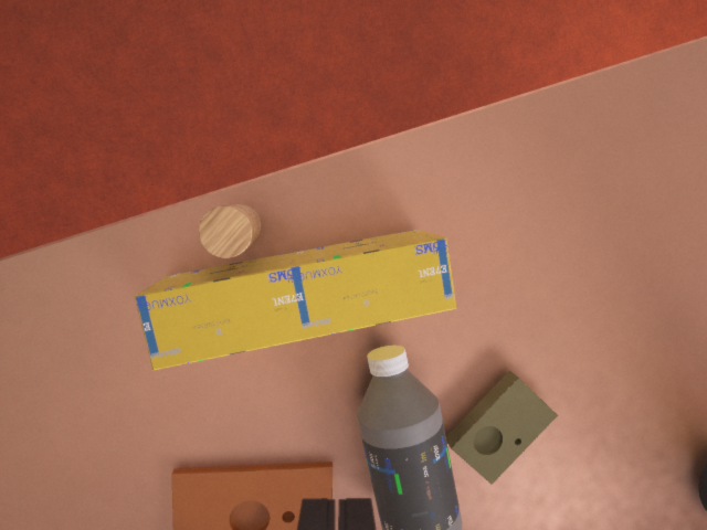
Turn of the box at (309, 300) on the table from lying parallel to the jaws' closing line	11°
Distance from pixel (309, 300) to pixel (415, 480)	16.1 cm
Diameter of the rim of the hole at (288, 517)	1.1 cm
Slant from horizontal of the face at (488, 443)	1°
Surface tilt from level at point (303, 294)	0°
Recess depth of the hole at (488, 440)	0.5 cm
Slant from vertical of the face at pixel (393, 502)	50°
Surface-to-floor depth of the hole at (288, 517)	0.7 cm
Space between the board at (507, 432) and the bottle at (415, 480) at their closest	1.0 cm
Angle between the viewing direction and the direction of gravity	11°
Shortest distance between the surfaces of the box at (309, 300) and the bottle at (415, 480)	3.7 cm
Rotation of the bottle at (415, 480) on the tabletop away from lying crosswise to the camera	78°
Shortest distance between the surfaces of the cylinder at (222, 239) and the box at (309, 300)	1.2 cm
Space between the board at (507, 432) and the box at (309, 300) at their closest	10.9 cm
